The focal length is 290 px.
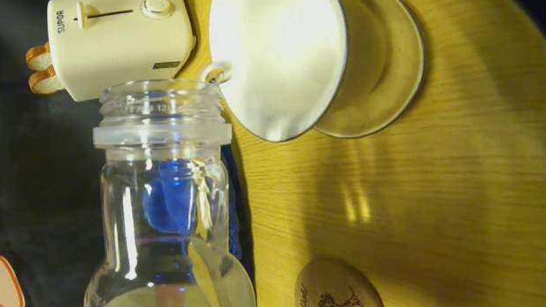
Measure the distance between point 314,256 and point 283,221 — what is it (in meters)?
0.049

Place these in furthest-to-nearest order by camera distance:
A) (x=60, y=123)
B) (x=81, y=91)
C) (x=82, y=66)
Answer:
(x=60, y=123)
(x=81, y=91)
(x=82, y=66)

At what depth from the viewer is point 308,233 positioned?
0.223 metres

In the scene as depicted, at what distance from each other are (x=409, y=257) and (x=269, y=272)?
181 mm

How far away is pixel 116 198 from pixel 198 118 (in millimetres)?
37

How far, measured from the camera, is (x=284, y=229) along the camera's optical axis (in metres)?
0.252

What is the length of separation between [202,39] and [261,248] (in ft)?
0.938

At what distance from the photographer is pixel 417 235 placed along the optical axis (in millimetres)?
139

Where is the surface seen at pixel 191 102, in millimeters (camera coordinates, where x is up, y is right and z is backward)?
(18, -23, -80)

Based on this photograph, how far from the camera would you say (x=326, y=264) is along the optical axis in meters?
0.203

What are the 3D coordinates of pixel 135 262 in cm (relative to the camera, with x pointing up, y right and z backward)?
(-3.7, -4.0, -7.1)

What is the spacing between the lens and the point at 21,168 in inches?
13.07

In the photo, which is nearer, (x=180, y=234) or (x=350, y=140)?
(x=180, y=234)

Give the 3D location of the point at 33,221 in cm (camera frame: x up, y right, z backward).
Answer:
(-11.4, -38.4, -32.7)

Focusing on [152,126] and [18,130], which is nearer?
[152,126]

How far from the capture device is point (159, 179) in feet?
0.241

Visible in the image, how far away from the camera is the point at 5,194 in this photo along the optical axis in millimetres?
302

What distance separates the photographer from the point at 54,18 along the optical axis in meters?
0.208

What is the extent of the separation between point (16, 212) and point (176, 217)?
0.452 m

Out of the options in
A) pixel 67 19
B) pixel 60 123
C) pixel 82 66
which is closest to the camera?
pixel 67 19

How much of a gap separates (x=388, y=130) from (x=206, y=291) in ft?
0.422

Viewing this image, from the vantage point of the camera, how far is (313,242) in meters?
0.217

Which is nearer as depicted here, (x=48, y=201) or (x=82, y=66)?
(x=82, y=66)
